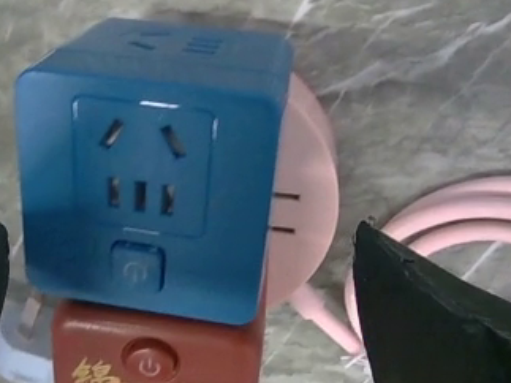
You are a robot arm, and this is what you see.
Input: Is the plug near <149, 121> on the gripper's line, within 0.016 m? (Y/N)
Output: N
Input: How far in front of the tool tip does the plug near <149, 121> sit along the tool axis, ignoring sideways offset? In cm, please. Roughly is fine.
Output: Around 1 cm to go.
